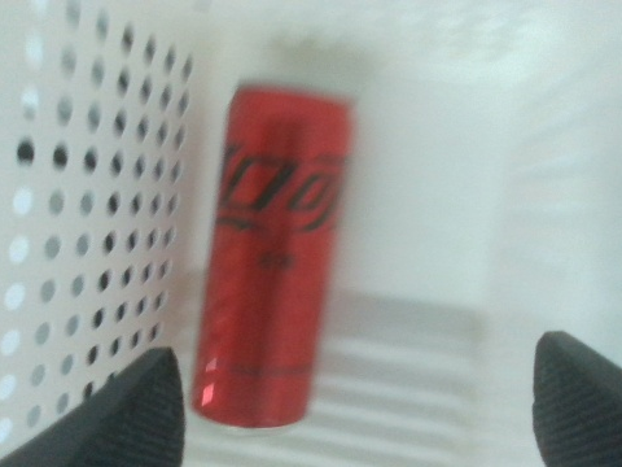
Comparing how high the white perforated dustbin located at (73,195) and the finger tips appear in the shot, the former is higher.
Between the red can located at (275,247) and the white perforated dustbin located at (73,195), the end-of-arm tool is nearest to the red can.
